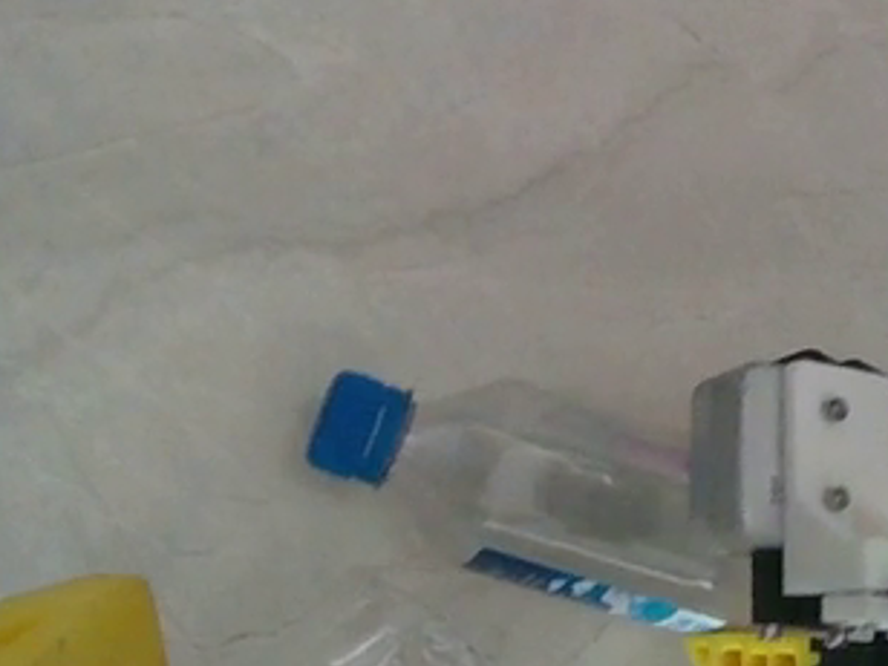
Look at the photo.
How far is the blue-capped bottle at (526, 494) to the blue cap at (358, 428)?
Approximately 6.4cm.

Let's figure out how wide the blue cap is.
Approximately 2.6cm.

